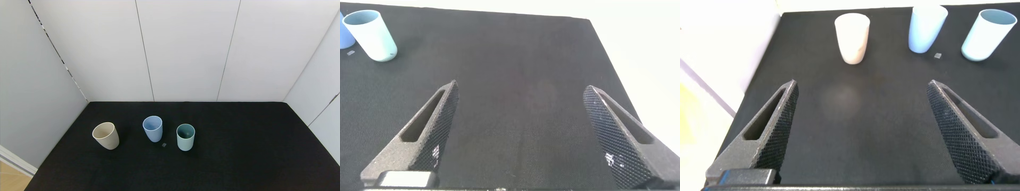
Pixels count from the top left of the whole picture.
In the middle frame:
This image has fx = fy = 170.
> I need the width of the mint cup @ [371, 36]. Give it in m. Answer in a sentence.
I'd put it at 0.074 metres.
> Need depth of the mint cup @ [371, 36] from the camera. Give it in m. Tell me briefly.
Depth: 0.378 metres.
